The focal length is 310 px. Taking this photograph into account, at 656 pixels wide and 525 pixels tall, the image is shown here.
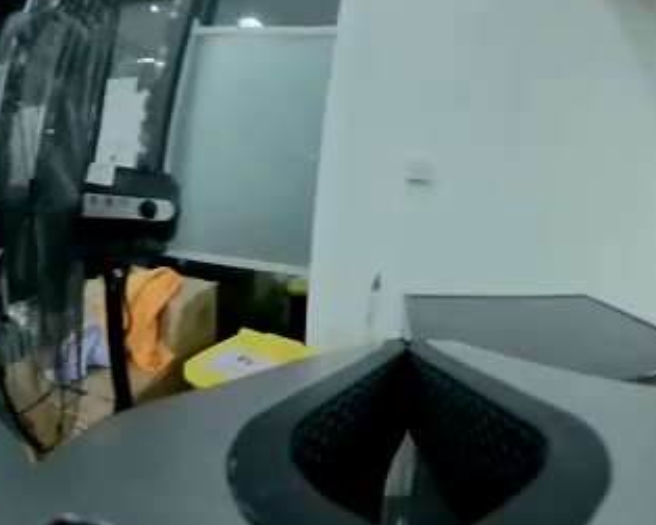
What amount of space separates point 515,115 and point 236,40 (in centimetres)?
147.4

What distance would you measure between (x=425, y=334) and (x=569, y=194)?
91.3 centimetres

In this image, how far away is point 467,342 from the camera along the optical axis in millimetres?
586

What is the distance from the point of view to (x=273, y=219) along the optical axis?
1.560 metres

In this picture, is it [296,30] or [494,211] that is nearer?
[494,211]

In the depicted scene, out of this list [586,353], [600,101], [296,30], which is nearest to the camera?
[586,353]

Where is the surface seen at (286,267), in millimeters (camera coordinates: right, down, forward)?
(-203, 27, 1591)

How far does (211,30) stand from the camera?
1445 mm

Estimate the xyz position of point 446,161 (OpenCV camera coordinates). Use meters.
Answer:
(0.430, -0.363, 1.052)

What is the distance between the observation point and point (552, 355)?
1.613ft

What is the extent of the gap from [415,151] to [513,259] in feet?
1.859

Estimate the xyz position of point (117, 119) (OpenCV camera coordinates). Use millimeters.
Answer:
(-1256, -745, 1605)

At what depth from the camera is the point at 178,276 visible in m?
1.362

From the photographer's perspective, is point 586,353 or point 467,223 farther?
point 467,223

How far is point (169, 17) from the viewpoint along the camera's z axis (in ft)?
4.744

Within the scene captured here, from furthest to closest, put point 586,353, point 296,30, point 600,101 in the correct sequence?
point 296,30, point 600,101, point 586,353

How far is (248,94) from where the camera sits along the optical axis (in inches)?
58.04

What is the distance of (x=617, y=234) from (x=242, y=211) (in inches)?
68.65

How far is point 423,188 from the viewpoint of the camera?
1.086m

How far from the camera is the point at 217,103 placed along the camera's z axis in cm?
151.2

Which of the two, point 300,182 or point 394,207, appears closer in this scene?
point 394,207

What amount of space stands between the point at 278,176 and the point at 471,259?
0.975 meters

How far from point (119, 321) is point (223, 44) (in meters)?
1.534
